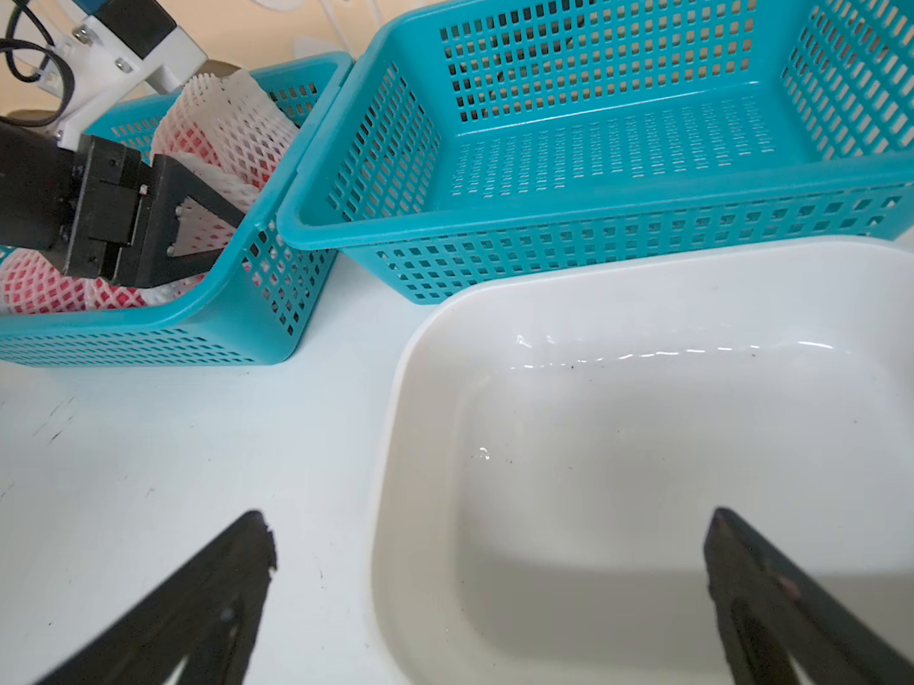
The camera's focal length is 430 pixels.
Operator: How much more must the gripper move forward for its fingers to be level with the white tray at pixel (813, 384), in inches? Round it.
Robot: Roughly 4 in.
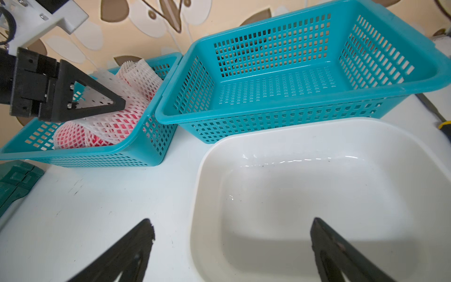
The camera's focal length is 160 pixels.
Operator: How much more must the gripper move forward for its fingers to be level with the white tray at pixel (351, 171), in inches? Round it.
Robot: Roughly 4 in.
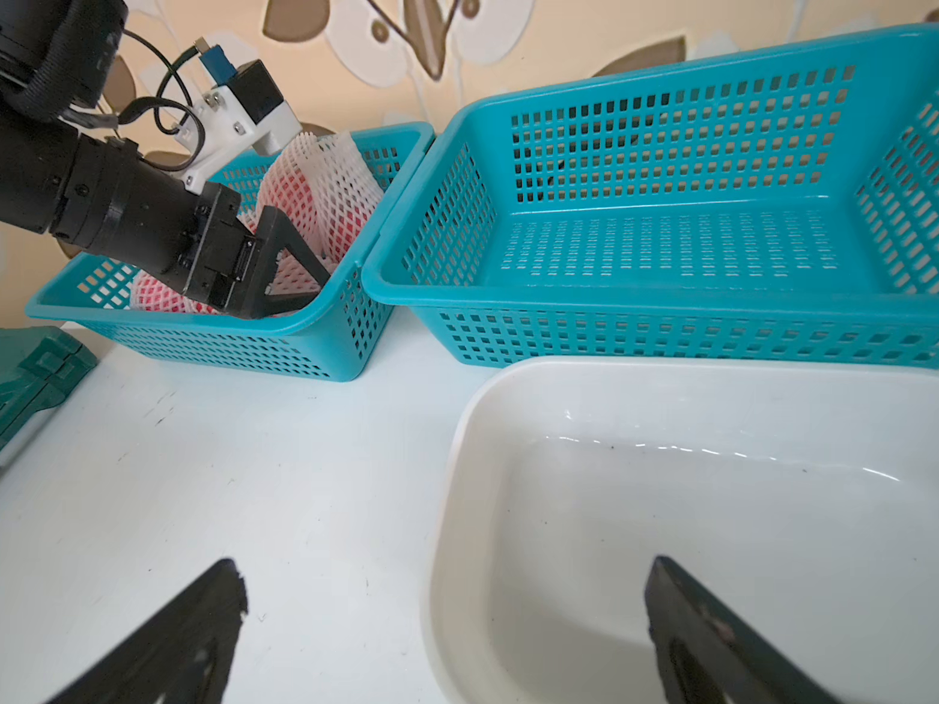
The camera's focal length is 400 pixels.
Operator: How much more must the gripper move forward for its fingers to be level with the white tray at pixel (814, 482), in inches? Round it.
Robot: Roughly 4 in.
